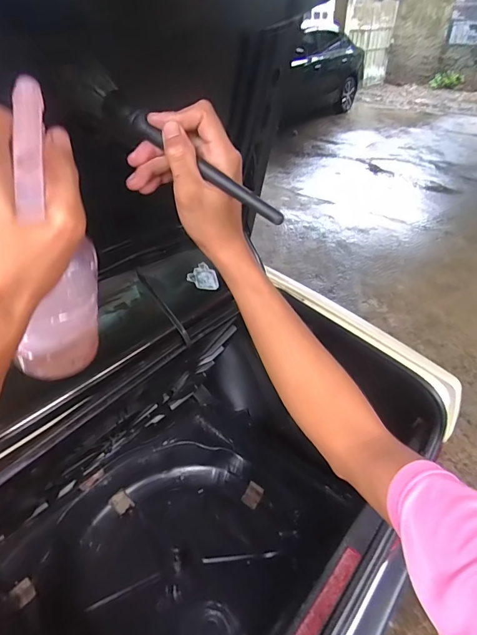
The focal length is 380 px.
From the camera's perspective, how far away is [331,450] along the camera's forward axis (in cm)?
38.4

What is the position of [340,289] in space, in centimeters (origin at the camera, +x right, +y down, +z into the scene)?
(74.2, -20.7, 276.4)

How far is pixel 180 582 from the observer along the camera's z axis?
109.5cm

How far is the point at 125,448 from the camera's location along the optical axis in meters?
1.190

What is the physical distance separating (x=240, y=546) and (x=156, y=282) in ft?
2.834

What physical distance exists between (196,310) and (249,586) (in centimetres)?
81.6

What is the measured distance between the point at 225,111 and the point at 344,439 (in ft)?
2.037

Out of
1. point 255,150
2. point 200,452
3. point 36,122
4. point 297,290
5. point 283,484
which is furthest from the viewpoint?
point 200,452

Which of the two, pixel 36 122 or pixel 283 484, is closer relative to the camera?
pixel 36 122

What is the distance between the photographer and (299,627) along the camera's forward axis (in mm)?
568

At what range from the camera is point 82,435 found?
0.719m

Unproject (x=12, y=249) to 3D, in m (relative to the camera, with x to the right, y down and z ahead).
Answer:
(-0.118, -0.036, 0.198)

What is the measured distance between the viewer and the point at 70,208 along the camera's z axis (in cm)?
21.6

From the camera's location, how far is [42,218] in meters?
0.203

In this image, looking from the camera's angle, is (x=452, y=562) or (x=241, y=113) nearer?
(x=452, y=562)

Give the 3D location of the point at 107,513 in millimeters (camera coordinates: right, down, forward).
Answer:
(-426, 637, 1236)

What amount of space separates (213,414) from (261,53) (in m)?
1.069

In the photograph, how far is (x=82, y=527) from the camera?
1.189 m

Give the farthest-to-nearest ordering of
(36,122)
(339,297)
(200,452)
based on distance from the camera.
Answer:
1. (339,297)
2. (200,452)
3. (36,122)

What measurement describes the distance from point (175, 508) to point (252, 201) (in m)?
1.226

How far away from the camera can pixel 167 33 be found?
0.628 meters

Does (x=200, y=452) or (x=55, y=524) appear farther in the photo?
(x=200, y=452)

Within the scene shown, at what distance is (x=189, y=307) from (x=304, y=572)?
804mm
